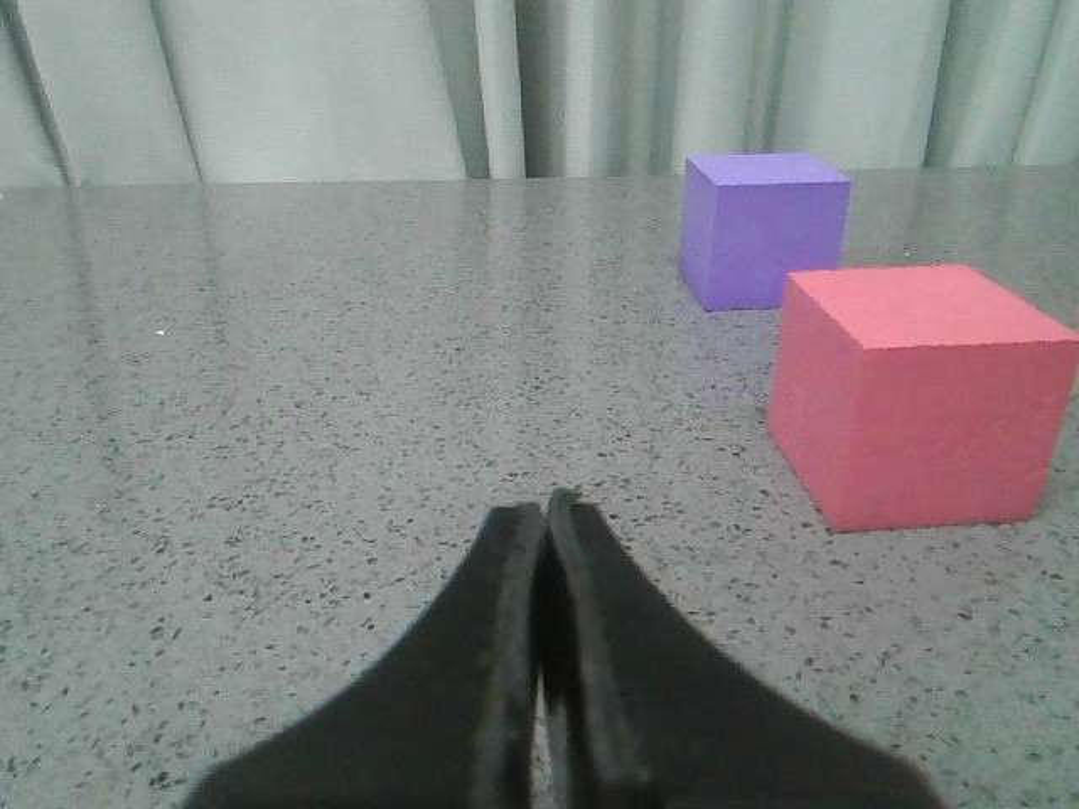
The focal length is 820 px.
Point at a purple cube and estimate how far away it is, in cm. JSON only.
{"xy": [766, 214], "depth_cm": 36.9}
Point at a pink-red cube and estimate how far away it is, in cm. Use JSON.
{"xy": [923, 386], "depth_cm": 22.1}
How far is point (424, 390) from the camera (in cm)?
32.1
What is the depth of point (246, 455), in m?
0.281
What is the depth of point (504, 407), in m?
0.310
